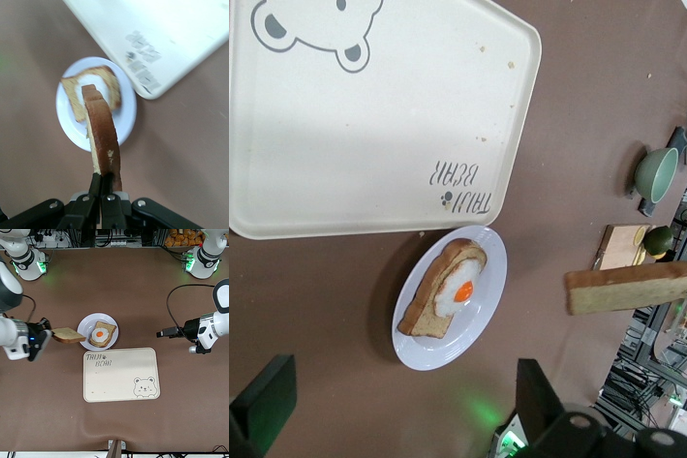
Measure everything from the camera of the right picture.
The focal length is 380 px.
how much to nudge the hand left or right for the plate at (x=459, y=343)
Right: 53 mm

